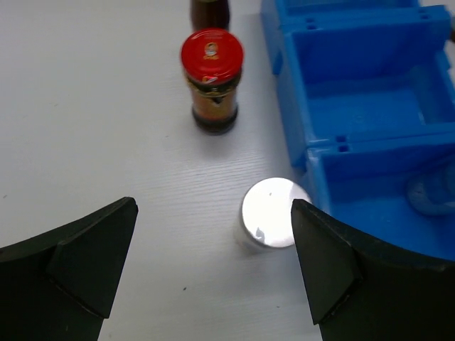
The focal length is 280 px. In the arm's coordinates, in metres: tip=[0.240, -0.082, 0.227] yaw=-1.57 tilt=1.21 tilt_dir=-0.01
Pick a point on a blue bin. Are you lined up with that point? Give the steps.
Blue bin: pixel (360, 177)
Where the gripper would land if it went straight down: (215, 240)
Offset right in the picture ≈ 0.197 m
Offset up in the picture ≈ 0.083 m
Picture right, in the arm's axes = (cos(yaw), sin(yaw)) = (cos(-1.57), sin(-1.57)) = (0.001, -1.000)
Picture up, in the arm's axes = (-sin(yaw), cos(yaw)) = (1.000, 0.001)
Move = offset right × picture right + offset up × picture up = 0.197 × (0.001, -1.000) + 0.083 × (1.000, 0.001) = (0.083, -0.197) m
Goal = tip + move = (0.240, -0.082) + (0.083, -0.197) = (0.323, -0.279) m
Length of the move = √(0.083² + (-0.197)²) = 0.214 m
Lined up (within 0.02 m)? 0.214 ≥ 0.02, so no
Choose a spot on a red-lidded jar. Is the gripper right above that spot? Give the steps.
Red-lidded jar: pixel (212, 52)
Where the gripper would land if it went straight down: (215, 240)
Offset right in the picture ≈ -0.004 m
Offset up in the picture ≈ 0.172 m
Picture right, in the arm's axes = (cos(yaw), sin(yaw)) = (cos(-1.57), sin(-1.57)) = (0.001, -1.000)
Picture up, in the arm's axes = (-sin(yaw), cos(yaw)) = (1.000, 0.001)
Move = offset right × picture right + offset up × picture up = -0.004 × (0.001, -1.000) + 0.172 × (1.000, 0.001) = (0.172, 0.004) m
Goal = tip + move = (0.240, -0.082) + (0.172, 0.004) = (0.412, -0.078) m
Length of the move = √(0.172² + 0.004²) = 0.172 m
Lined up (within 0.02 m)? 0.172 ≥ 0.02, so no
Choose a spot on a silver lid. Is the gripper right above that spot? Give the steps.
Silver lid: pixel (267, 202)
Where the gripper would land if it went straight down: (215, 240)
Offset right in the picture ≈ 0.043 m
Offset up in the picture ≈ 0.018 m
Picture right, in the arm's axes = (cos(yaw), sin(yaw)) = (cos(-1.57), sin(-1.57)) = (0.001, -1.000)
Picture up, in the arm's axes = (-sin(yaw), cos(yaw)) = (1.000, 0.001)
Move = offset right × picture right + offset up × picture up = 0.043 × (0.001, -1.000) + 0.018 × (1.000, 0.001) = (0.018, -0.043) m
Goal = tip + move = (0.240, -0.082) + (0.018, -0.043) = (0.258, -0.125) m
Length of the move = √(0.018² + (-0.043)²) = 0.047 m
Lined up (within 0.02 m)? 0.047 ≥ 0.02, so no
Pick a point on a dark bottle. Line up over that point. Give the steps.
Dark bottle: pixel (209, 13)
Where the gripper would land if it went straight down: (215, 240)
Offset right in the picture ≈ -0.009 m
Offset up in the picture ≈ 0.250 m
Picture right, in the arm's axes = (cos(yaw), sin(yaw)) = (cos(-1.57), sin(-1.57)) = (0.001, -1.000)
Picture up, in the arm's axes = (-sin(yaw), cos(yaw)) = (1.000, 0.001)
Move = offset right × picture right + offset up × picture up = -0.009 × (0.001, -1.000) + 0.250 × (1.000, 0.001) = (0.250, 0.009) m
Goal = tip + move = (0.240, -0.082) + (0.250, 0.009) = (0.490, -0.073) m
Length of the move = √(0.250² + 0.009²) = 0.250 m
Lined up to begin with (within 0.02 m)? 0.250 ≥ 0.02, so no
